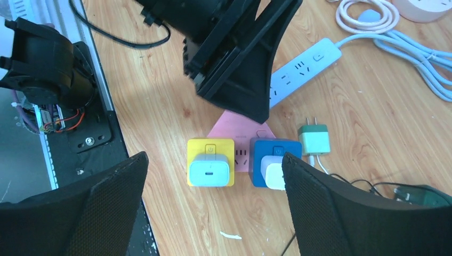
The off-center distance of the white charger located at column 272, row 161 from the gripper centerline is 5.8cm to the right.
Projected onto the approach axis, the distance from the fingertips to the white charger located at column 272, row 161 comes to 5.2cm.
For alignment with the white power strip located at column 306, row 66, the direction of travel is right.
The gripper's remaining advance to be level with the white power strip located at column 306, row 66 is 24.1cm.
